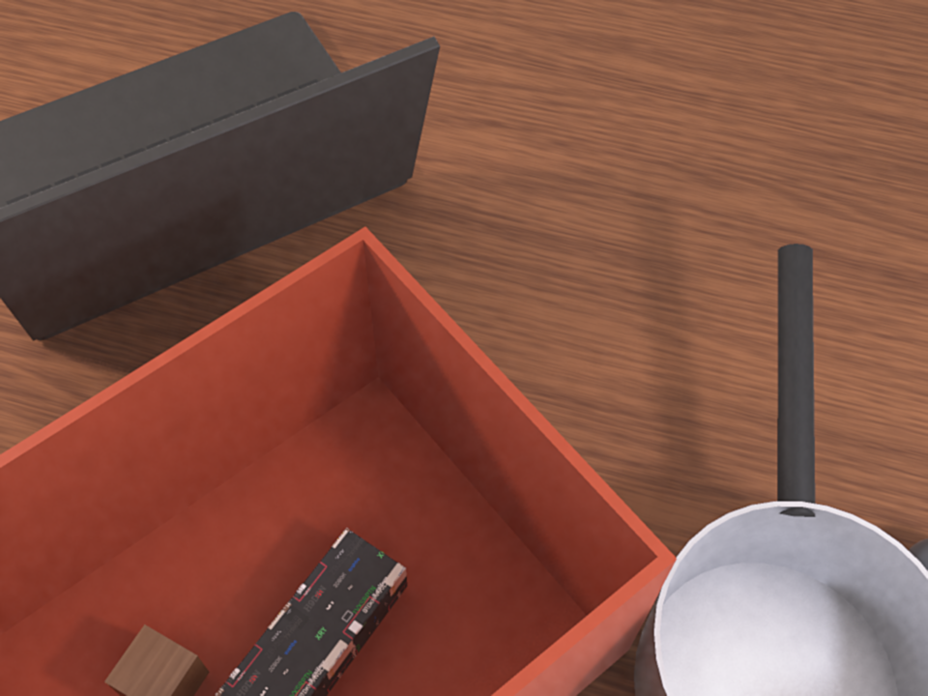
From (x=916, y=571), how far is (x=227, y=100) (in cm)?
62.3

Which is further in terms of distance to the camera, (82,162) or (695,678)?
(82,162)

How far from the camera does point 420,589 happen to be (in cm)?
71.4

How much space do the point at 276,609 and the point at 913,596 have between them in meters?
0.385

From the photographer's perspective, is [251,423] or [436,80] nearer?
[251,423]

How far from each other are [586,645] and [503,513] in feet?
0.595

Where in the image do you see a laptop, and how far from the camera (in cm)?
[199, 174], 69.2 cm

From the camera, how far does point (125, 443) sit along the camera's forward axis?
63.4 centimetres

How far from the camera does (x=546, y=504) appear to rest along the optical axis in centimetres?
64.7

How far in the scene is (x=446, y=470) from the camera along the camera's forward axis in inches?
29.76

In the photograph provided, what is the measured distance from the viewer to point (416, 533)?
0.733 meters

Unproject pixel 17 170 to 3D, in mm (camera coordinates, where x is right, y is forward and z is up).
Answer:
(-349, 869, 139)

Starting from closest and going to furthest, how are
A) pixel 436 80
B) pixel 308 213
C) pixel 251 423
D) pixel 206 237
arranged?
1. pixel 251 423
2. pixel 206 237
3. pixel 308 213
4. pixel 436 80

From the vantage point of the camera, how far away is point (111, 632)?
0.697 meters

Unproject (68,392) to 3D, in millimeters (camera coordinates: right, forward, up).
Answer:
(-280, 785, -32)

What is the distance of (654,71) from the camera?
94.7cm

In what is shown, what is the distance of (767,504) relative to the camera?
2.125ft

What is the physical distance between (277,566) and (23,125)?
432 mm
